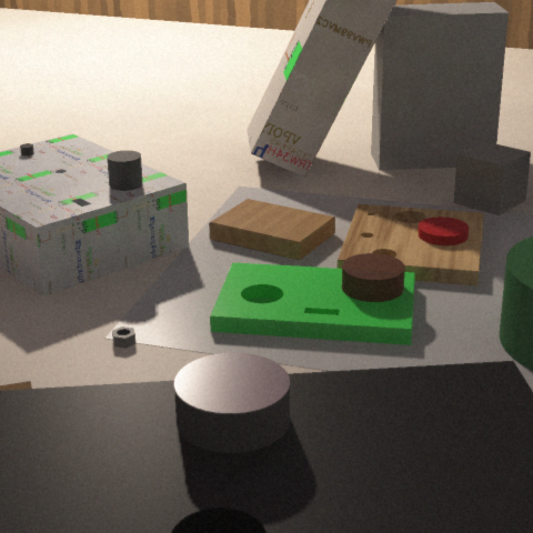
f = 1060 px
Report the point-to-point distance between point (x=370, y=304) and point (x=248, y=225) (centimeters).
14 centimetres
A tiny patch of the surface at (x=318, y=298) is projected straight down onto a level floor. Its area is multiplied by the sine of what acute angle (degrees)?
90 deg
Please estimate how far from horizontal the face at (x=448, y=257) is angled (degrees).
0 deg
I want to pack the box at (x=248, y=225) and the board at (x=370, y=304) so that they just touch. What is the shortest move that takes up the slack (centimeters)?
3 centimetres
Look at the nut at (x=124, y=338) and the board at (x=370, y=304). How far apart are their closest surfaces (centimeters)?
5 centimetres
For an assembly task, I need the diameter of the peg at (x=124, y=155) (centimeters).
2 centimetres
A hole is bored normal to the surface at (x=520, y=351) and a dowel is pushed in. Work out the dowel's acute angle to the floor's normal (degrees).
90 deg
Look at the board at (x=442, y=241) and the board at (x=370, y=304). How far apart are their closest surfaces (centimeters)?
1 centimetre
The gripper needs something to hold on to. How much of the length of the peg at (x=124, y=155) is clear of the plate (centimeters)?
2 centimetres
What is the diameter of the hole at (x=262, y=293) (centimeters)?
3 centimetres
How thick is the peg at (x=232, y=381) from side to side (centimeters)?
4 centimetres
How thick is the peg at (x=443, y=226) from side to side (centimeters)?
3 centimetres
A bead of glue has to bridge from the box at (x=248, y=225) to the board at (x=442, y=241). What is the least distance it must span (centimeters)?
1 centimetre
